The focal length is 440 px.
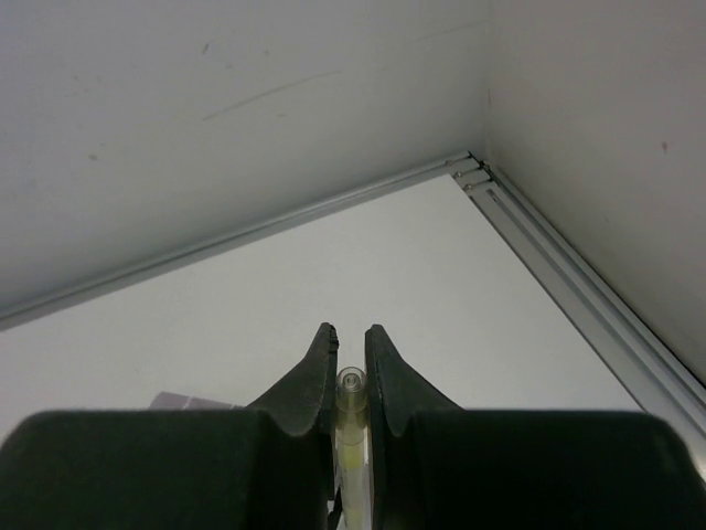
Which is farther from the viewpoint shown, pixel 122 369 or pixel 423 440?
pixel 122 369

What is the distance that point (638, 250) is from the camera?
428mm

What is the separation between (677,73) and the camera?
0.324 metres

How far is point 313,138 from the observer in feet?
1.829

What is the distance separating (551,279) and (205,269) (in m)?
0.406

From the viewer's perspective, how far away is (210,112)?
19.48 inches

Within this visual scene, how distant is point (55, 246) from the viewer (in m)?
0.549

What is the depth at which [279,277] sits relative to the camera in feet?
1.689

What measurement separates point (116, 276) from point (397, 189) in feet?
1.301

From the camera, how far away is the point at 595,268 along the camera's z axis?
499mm

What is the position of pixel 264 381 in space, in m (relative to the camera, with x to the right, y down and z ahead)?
(-0.094, 0.113, 0.432)

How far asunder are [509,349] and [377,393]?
0.360 metres

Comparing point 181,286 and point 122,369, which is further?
point 181,286

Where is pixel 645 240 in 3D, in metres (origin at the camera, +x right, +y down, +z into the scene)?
(0.277, -0.027, 0.414)

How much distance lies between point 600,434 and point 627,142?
445mm

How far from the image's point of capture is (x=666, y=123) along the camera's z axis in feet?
1.140

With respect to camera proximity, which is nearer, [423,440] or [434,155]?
[423,440]
